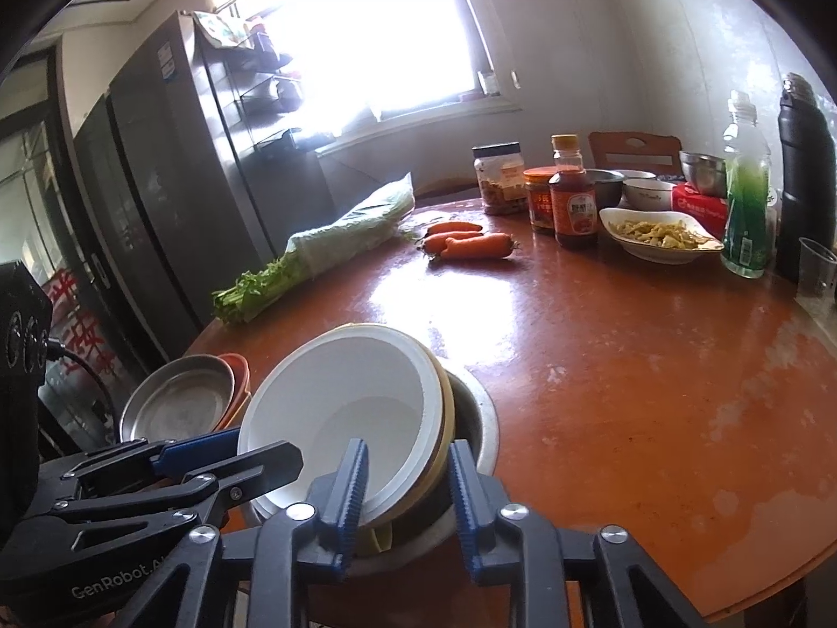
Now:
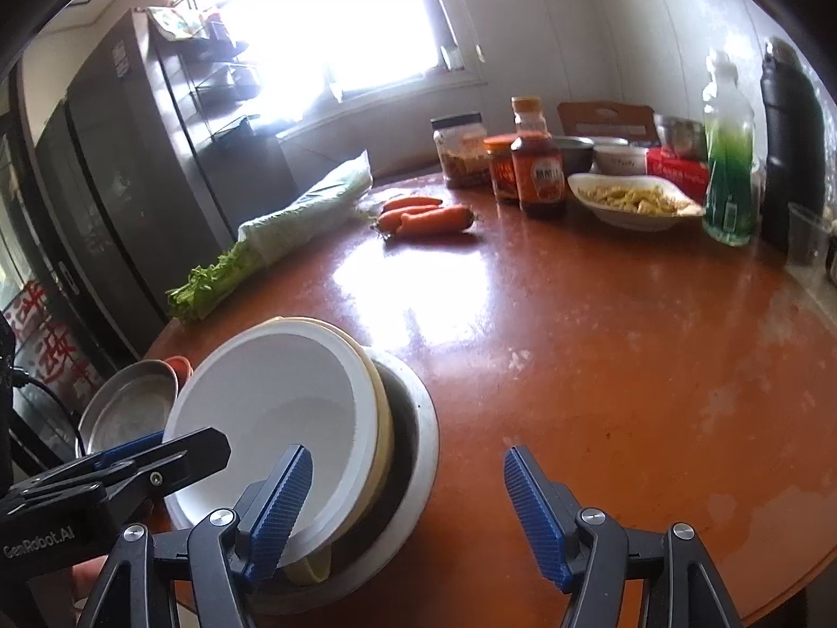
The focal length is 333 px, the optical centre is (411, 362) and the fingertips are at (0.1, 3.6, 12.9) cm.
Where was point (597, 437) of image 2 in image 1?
[623, 440]
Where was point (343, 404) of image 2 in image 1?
[409, 401]
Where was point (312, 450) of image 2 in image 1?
[368, 443]
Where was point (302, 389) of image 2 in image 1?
[376, 385]
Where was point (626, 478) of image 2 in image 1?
[647, 474]
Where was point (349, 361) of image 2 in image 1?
[421, 363]
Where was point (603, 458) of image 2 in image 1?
[627, 457]
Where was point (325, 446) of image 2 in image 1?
[384, 438]
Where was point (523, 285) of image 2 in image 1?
[560, 310]
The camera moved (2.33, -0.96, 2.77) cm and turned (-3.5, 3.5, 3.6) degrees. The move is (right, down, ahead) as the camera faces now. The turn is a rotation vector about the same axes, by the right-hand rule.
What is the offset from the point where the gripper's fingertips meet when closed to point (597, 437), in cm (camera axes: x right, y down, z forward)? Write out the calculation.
In image 1: (623, 440)
Lens distortion: too large to triangulate
Depth by eye ≈ 14.8 cm
Right of the camera ≈ 9.5 cm
Down from the camera ≈ 3.8 cm
From the fingertips = (right, down, depth) - fingertips = (9.5, 3.8, 14.8) - (0.1, 3.6, 12.9) = (9.4, 0.2, 1.9) cm
Between the fingers? no
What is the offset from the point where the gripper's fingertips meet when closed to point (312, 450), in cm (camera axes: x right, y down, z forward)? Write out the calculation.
In image 1: (368, 443)
Lens distortion: too large to triangulate
Depth by eye ≈ 14.5 cm
Right of the camera ≈ -4.6 cm
Down from the camera ≈ 4.1 cm
From the fingertips = (right, down, depth) - fingertips = (-4.6, 4.1, 14.5) - (0.1, 3.6, 12.9) = (-4.7, 0.5, 1.6) cm
Between the fingers? maybe
